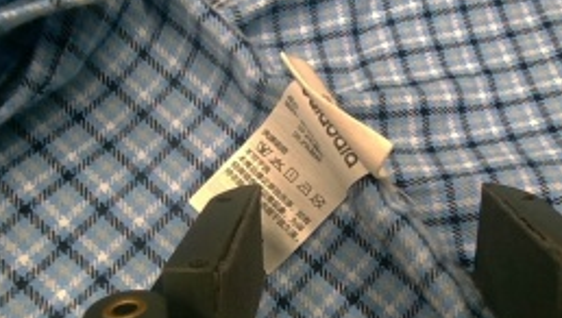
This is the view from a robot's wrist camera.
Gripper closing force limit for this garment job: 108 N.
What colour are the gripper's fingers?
Dark grey or black
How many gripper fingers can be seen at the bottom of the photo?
Two gripper fingers can be seen.
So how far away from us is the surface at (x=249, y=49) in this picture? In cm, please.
11.9 cm.
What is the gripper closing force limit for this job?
108 N
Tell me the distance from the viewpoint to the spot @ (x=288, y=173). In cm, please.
9.3 cm.
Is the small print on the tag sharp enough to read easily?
No, the small print is too blurry to read easily.
